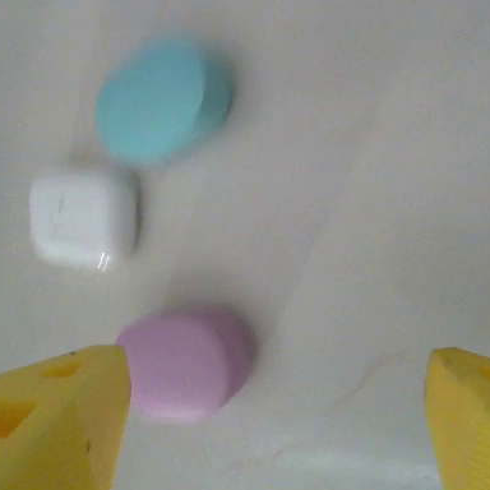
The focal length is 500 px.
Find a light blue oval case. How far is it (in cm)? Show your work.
Pixel: (166, 100)
Opposite edges: (106, 149), (218, 56)
Span in pixels = √((218 - 106)² + (149 - 56)²) = 146 px
Actual span ≈ 6.0 cm
Depth = focal length · actual span / span in pixels = 500 · 6.0 / 146 = 20.5 cm
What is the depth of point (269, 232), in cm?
20.1
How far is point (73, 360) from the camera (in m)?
0.083
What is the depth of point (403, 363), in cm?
17.8
